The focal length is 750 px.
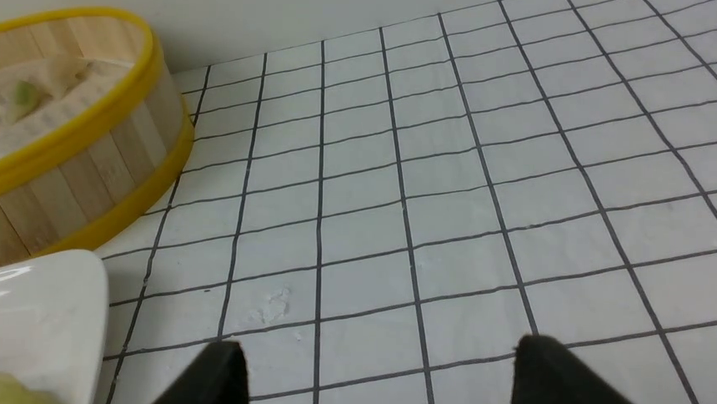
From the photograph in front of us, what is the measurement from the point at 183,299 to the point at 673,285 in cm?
22.1

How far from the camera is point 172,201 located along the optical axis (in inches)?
17.36

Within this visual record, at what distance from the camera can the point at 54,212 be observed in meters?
0.395

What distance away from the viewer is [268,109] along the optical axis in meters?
0.514

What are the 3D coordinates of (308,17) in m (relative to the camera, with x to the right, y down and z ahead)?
(-0.039, -0.143, 0.583)

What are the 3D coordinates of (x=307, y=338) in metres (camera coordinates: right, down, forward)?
(-0.022, 0.060, 0.331)

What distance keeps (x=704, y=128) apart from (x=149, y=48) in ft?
1.049

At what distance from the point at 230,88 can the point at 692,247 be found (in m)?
0.344

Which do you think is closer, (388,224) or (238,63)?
(388,224)

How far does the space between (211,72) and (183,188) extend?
16.6 cm

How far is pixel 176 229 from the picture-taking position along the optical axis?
0.416m

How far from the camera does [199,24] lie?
0.582 metres

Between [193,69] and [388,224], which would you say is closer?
[388,224]

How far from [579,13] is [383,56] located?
0.462ft

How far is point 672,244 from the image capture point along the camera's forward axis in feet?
1.098

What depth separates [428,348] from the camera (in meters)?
0.314

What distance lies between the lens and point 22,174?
37.6 centimetres

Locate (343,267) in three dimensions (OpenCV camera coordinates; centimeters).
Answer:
(-0.7, 3.2, 36.4)

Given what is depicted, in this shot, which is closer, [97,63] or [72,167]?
[72,167]

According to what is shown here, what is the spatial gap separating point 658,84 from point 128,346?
0.324m

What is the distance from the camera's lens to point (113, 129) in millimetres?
413
